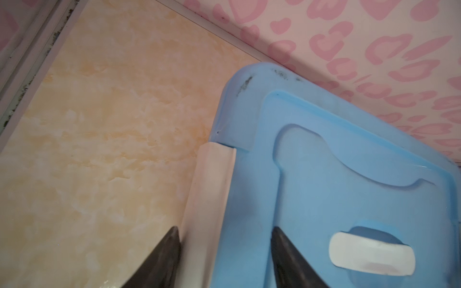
Question: How far must you still advance to be level with the white handle at pixel column 371, row 254? Roughly is fine.
Answer: The white handle at pixel column 371, row 254 is 2 cm ahead.

Question: How far above or below the gripper's pointing line does the white handle at pixel column 371, row 254 sit in the in-hand camera? Roughly is fine.
Answer: Approximately 5 cm down.

Question: Does the white handle at pixel column 371, row 254 lie on the left-hand or right-hand side of the gripper?
Answer: Confirmed: right.

